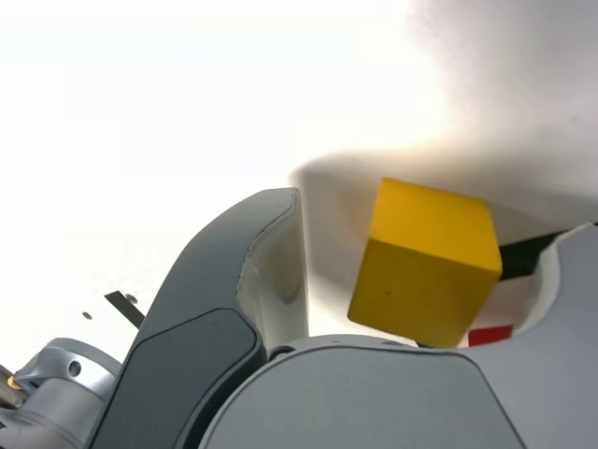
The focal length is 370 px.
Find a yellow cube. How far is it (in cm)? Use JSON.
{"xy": [426, 262], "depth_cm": 11.1}
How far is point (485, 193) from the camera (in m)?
0.134
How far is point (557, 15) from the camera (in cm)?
9.9
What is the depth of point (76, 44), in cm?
15.0
